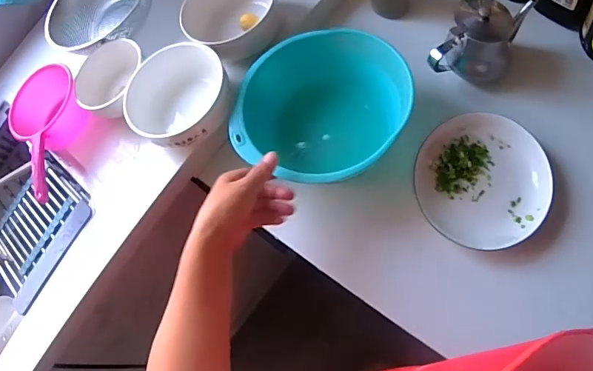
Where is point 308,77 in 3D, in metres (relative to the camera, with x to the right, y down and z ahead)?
(0.016, -0.149, 0.613)

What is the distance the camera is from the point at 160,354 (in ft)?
1.385

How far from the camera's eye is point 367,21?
71.0 cm

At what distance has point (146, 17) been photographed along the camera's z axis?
752 mm

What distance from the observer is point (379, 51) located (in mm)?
599

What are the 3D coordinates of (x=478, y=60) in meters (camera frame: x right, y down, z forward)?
(0.255, -0.174, 0.583)

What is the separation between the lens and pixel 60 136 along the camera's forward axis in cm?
67.3

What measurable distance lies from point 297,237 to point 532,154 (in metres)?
0.332

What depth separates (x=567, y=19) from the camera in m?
0.618

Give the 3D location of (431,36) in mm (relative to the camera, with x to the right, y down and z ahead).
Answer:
(228, -248, 709)

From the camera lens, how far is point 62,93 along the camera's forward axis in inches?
24.83

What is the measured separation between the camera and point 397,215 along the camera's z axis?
1.906 feet

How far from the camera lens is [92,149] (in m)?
0.675
